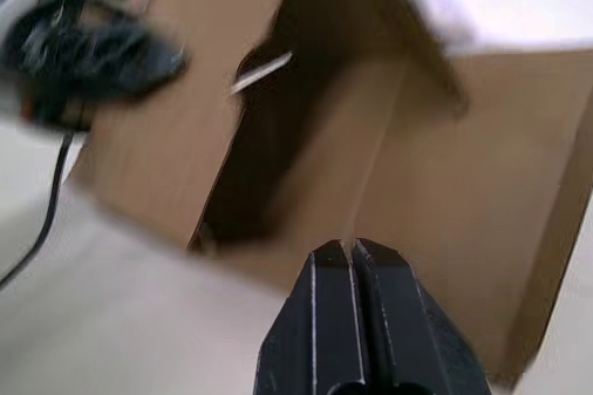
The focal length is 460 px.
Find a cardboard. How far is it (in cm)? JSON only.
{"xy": [387, 115], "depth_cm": 14.2}
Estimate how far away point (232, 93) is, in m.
0.123
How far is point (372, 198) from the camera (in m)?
0.138
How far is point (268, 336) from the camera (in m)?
0.069
